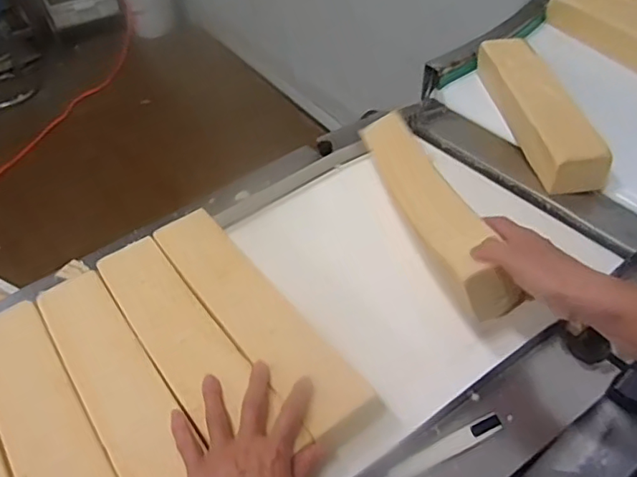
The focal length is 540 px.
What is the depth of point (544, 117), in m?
0.815
